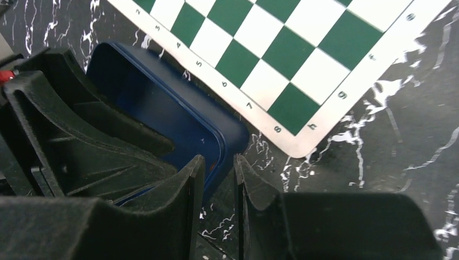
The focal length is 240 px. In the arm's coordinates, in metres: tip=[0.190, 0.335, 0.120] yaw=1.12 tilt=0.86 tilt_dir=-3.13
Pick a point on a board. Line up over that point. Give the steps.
Board: pixel (290, 57)
Spot straight below the gripper: (266, 138)
Offset right in the picture ≈ 0.023 m
Offset up in the picture ≈ 0.079 m
Picture right, in the arm's axes = (cos(yaw), sin(yaw)) = (cos(1.12), sin(1.12)) = (0.436, 0.900)
Picture up, in the arm's axes = (-sin(yaw), cos(yaw)) = (-0.900, 0.436)
Move = offset right × picture right + offset up × picture up = 0.023 × (0.436, 0.900) + 0.079 × (-0.900, 0.436) = (-0.061, 0.055) m
Goal = tip + move = (0.190, 0.335) + (-0.061, 0.055) = (0.129, 0.390) m
Length of the move = √((-0.061)² + 0.055²) = 0.082 m
Lined up already (within 0.02 m)? 0.082 ≥ 0.02, so no
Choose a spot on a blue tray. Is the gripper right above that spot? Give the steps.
Blue tray: pixel (139, 82)
Spot straight below the gripper: (266, 138)
Offset right in the picture ≈ -0.167 m
Offset up in the picture ≈ 0.061 m
Picture right, in the arm's axes = (cos(yaw), sin(yaw)) = (cos(1.12), sin(1.12)) = (0.436, 0.900)
Picture up, in the arm's axes = (-sin(yaw), cos(yaw)) = (-0.900, 0.436)
Move = offset right × picture right + offset up × picture up = -0.167 × (0.436, 0.900) + 0.061 × (-0.900, 0.436) = (-0.128, -0.124) m
Goal = tip + move = (0.190, 0.335) + (-0.128, -0.124) = (0.062, 0.211) m
Length of the move = √((-0.128)² + (-0.124)²) = 0.178 m
Lined up (within 0.02 m)? 0.178 ≥ 0.02, so no
